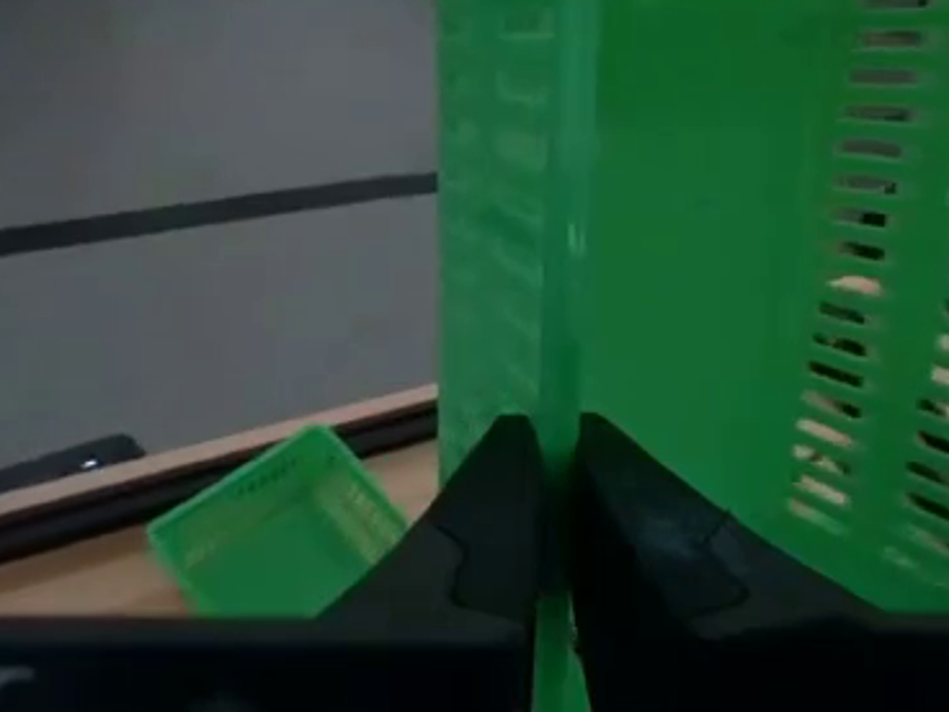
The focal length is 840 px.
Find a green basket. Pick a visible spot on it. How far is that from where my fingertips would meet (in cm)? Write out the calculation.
Where the fingertips would meet: pixel (554, 461), depth ≈ 11.0 cm
Green basket: pixel (274, 540), depth ≈ 46.3 cm
Ahead = object depth - fingertip depth = 46.3 - 11.0 = 35.3 cm
Right of the fingertips ≈ -12.3 cm
Down from the fingertips ≈ 10.6 cm
Straight-line distance = √(ahead² + right² + down²) = √(35.3² + (-12.3)² + 10.6²) = 38.9 cm
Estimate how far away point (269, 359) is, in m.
1.59
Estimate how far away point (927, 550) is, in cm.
19.5
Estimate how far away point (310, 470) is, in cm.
48.0
